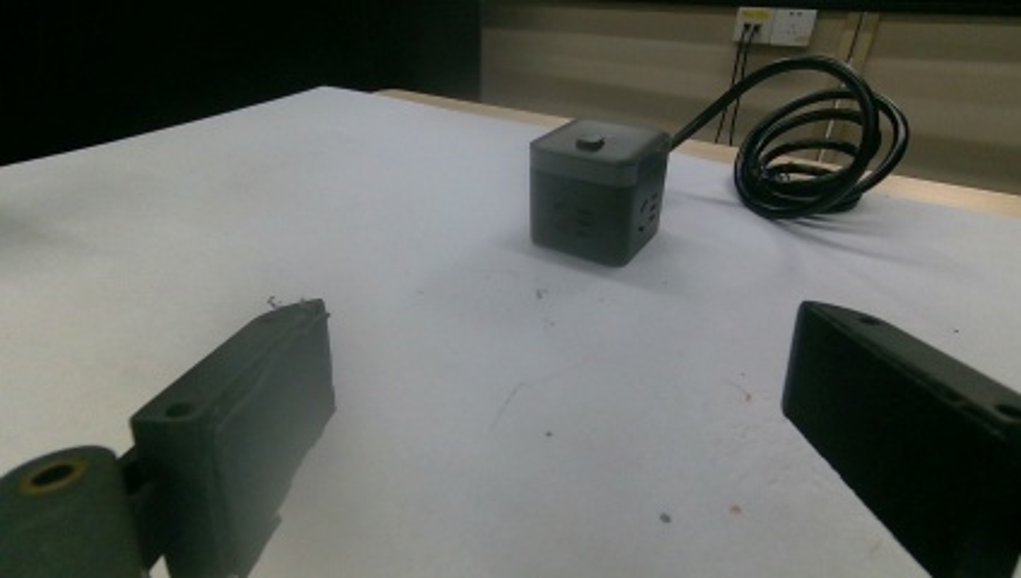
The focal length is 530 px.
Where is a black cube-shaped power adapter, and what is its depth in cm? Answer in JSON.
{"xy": [598, 160], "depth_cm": 24.9}
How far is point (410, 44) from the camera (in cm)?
111.6
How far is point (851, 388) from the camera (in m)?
0.08
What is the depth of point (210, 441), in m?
0.06
